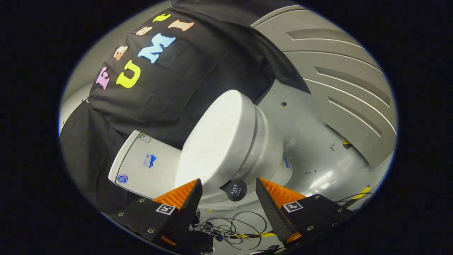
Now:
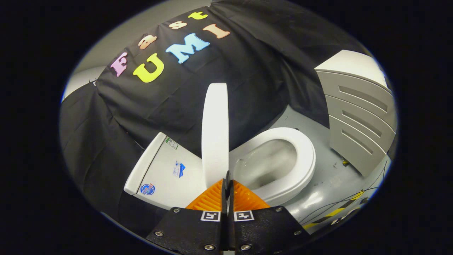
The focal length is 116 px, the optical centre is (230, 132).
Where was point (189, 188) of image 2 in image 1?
[157, 177]
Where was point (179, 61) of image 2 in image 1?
[152, 61]
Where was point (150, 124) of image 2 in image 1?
[141, 123]
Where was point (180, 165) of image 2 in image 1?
[151, 157]
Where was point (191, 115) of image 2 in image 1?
[174, 108]
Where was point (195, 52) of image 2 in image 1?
[164, 50]
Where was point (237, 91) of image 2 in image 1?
[213, 74]
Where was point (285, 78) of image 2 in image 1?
[262, 51]
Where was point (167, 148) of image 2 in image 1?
[140, 143]
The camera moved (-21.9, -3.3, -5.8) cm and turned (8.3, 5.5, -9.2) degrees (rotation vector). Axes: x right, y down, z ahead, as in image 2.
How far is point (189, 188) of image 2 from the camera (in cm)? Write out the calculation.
In image 1: (157, 177)
Lens distortion: too large to triangulate
Depth by eye ≈ 38.0 cm
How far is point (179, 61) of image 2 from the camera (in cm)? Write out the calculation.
In image 1: (152, 61)
Lens distortion: too large to triangulate
Depth by eye ≈ 81.5 cm
